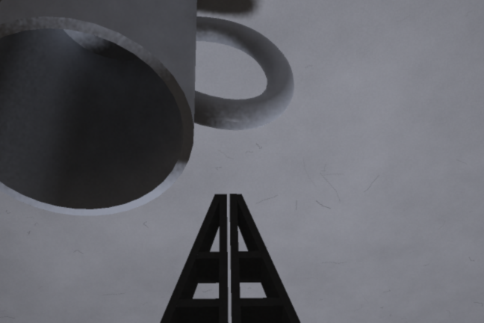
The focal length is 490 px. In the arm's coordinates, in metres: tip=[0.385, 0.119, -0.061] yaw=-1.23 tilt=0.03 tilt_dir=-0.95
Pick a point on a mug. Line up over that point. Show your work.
Mug: at (93, 92)
Spot straight below the gripper: (223, 127)
Error right in the image ≈ -0.053 m
Error up in the image ≈ -0.016 m (measured in the arm's xy plane; from this camera angle, the point appears above the landing spot)
Image right, in the arm's axes = (cos(yaw), sin(yaw)) = (cos(-1.23), sin(-1.23)) = (0.334, -0.942)
Image up, in the arm's axes = (-sin(yaw), cos(yaw)) = (0.942, 0.334)
Move = error right * image right + error up * image up = -0.053 * (0.334, -0.942) + (-0.016) * (0.942, 0.334) = (-0.033, 0.045) m
New position = tip + move = (0.385, 0.119) + (-0.033, 0.045) = (0.352, 0.164) m
Length of the move = sqrt((-0.033)^2 + 0.045^2) = 0.056 m
Lined up to begin with (within 0.02 m)? 0.056 >= 0.02, so no
